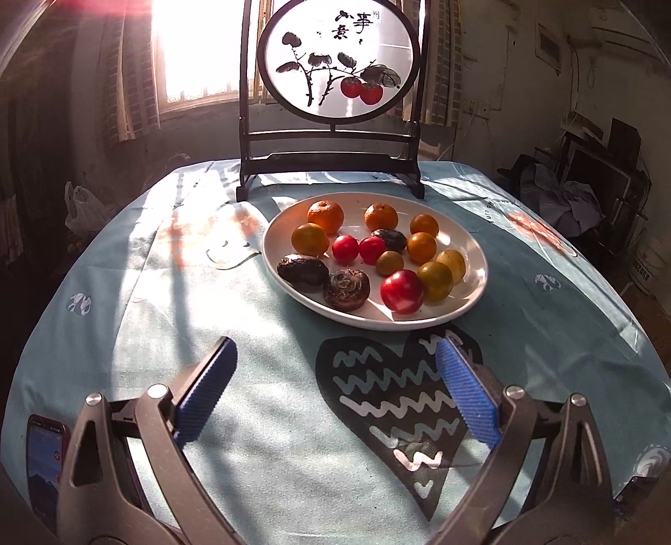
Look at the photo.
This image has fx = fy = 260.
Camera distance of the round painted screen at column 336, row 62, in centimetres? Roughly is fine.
37 cm
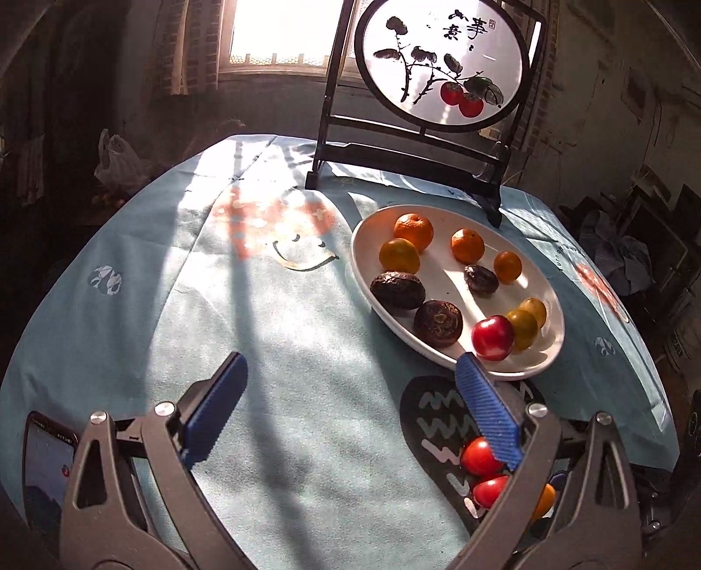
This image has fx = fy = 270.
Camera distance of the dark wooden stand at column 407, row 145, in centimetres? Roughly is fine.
98 cm
